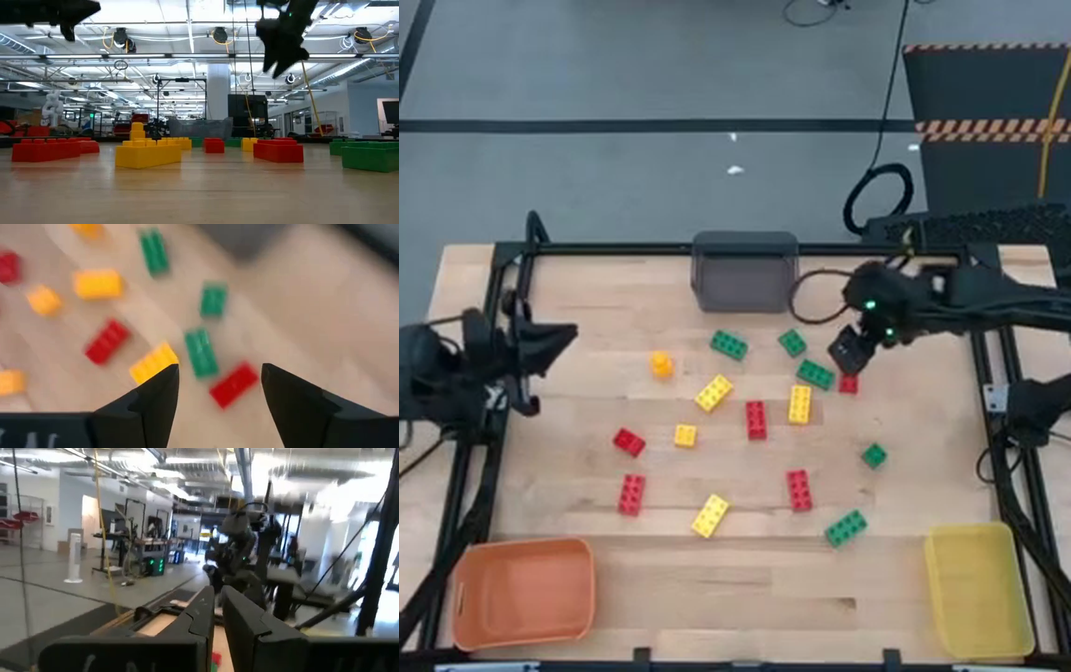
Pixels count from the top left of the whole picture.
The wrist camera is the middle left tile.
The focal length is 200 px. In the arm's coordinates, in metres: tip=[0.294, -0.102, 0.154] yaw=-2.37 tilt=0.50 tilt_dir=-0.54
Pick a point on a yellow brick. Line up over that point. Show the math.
Yellow brick: pixel (153, 362)
Going straight down, the gripper lands at: (226, 365)
Error right in the image ≈ -0.091 m
Error up in the image ≈ 0.004 m
Image right, in the arm's axes = (cos(yaw), sin(yaw)) = (cos(-2.37), sin(-2.37)) = (-0.717, -0.697)
Image up, in the arm's axes = (-sin(yaw), cos(yaw)) = (0.697, -0.717)
Move = error right × image right + error up × image up = -0.091 × (-0.717, -0.697) + 0.004 × (0.697, -0.717) = (0.068, 0.061) m
Target = tip + move = (0.294, -0.102) + (0.068, 0.061) = (0.362, -0.041) m
Length of the move = √(0.068² + 0.061²) = 0.091 m
Lined up before the move (within 0.02 m)? 0.091 ≥ 0.02, so no
